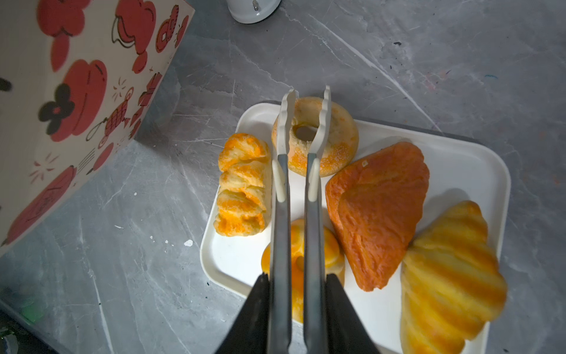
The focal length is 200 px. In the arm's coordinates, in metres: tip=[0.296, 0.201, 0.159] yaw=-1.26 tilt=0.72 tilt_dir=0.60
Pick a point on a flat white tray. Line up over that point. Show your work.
Flat white tray: at (233, 254)
Spot straight below the gripper: (293, 283)
Error right in the picture ≈ -0.115 m
Error up in the picture ≈ -0.015 m, ignoring height (the point only appears above the landing spot because of the viewpoint)
Picture right, in the arm's axes = (cos(yaw), sin(yaw)) = (cos(-1.26), sin(-1.26)) = (0.306, -0.952)
Picture up, in the arm's axes = (-sin(yaw), cos(yaw)) = (0.952, 0.306)
Move = error right × picture right + error up × picture up = -0.115 × (0.306, -0.952) + (-0.015) × (0.952, 0.306) = (-0.049, 0.105) m
Target = tip + move = (0.296, 0.201) + (-0.049, 0.105) = (0.247, 0.306) m
Distance to move = √((-0.049)² + 0.105²) = 0.116 m
Lined up already (within 0.02 m)? 0.116 ≥ 0.02, so no
